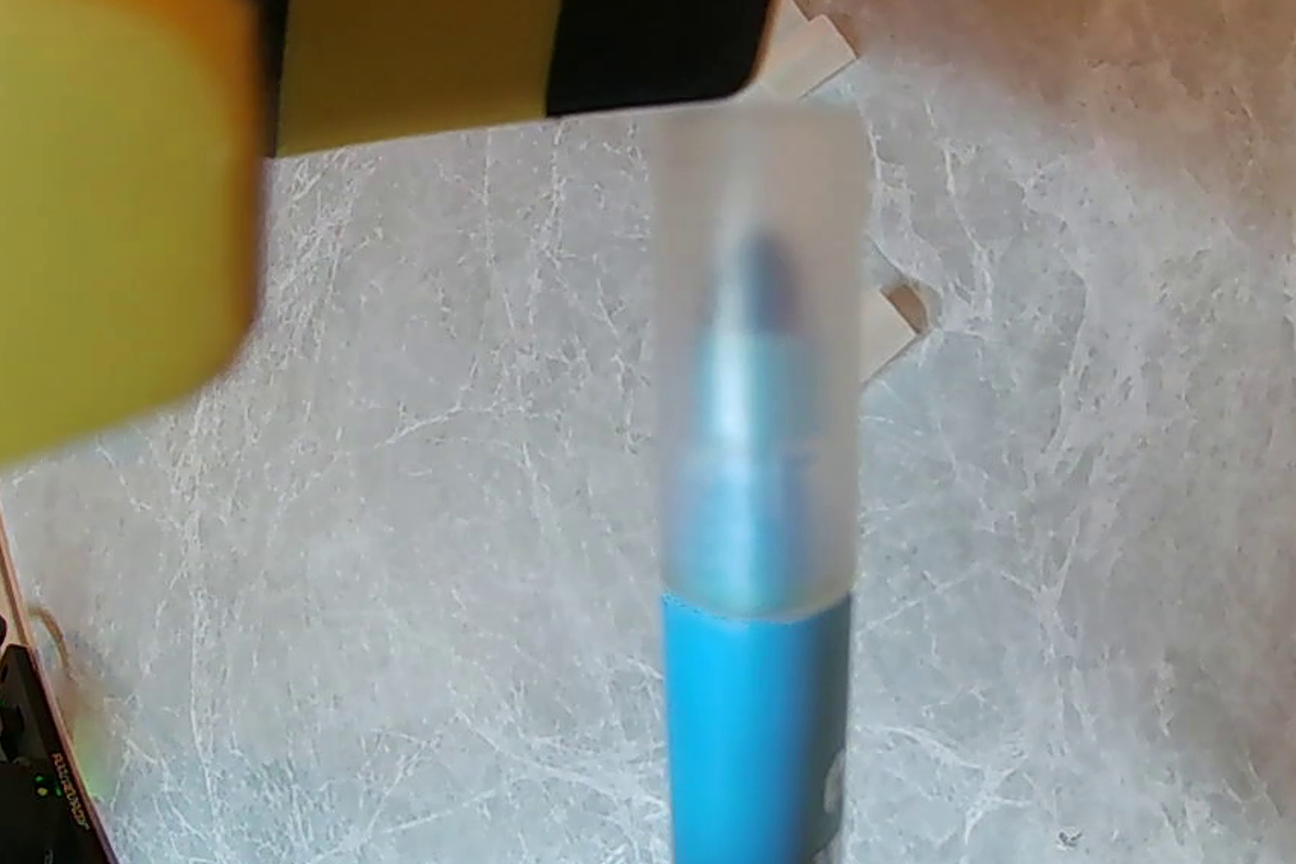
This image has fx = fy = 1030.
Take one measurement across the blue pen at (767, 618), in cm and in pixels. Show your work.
True size ~ 1.4 cm
Opposite edges: (663, 618), (849, 618)
Size in the image = 849 - 663 = 186 px
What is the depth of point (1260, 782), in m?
0.167
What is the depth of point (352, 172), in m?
0.363
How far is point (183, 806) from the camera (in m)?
0.301
